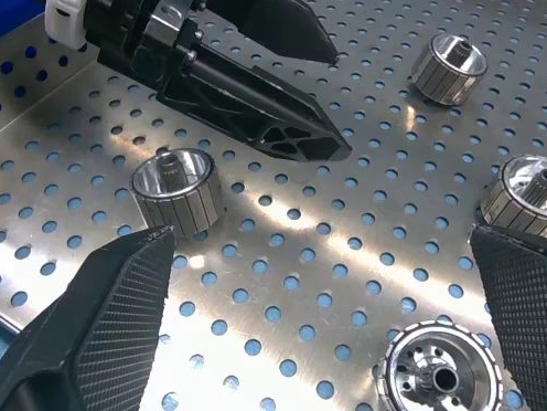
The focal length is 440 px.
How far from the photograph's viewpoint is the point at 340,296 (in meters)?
0.19

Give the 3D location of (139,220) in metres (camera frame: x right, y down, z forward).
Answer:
(-0.063, 0.007, 0.207)

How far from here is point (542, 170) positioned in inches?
7.74

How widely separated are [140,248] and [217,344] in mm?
104

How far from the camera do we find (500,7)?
0.33m

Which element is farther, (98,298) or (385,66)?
(385,66)

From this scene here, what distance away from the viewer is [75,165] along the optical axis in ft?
0.73

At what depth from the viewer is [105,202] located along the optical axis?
0.21 meters

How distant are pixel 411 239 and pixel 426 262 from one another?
0.042 ft

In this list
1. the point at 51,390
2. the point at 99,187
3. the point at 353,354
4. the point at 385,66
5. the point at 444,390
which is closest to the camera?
the point at 51,390

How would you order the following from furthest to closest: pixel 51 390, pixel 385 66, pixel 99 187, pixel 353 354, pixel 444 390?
1. pixel 385 66
2. pixel 99 187
3. pixel 353 354
4. pixel 444 390
5. pixel 51 390

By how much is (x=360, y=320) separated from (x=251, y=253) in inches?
2.16

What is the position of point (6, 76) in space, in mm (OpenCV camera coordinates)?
(-139, -67, 222)

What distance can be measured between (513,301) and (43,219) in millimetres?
197

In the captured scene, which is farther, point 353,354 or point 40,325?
point 353,354

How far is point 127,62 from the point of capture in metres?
0.17

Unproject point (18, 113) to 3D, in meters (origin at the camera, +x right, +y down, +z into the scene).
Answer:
(-0.142, -0.051, 0.239)

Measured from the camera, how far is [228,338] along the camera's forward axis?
0.576ft

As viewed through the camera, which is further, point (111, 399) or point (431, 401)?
point (431, 401)

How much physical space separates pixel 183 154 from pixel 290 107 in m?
0.05

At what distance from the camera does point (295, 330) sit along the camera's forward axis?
17.8 cm

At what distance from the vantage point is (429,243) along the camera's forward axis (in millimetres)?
207

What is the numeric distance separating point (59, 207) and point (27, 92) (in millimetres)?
77
